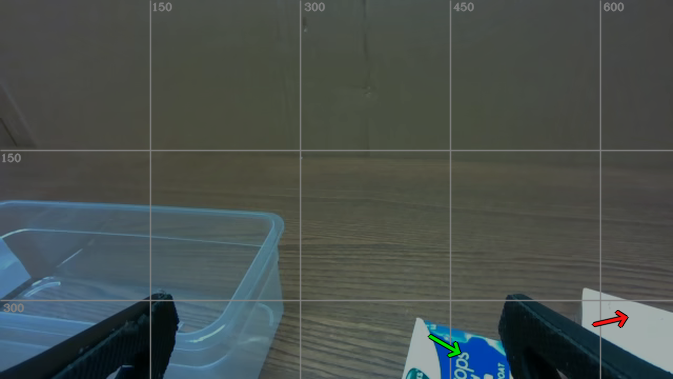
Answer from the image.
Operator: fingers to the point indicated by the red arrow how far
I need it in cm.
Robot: 27.8 cm
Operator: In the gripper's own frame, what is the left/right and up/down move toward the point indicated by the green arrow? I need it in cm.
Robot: Right 8.9 cm / down 13.8 cm
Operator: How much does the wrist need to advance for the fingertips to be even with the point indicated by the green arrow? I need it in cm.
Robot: 10.2 cm
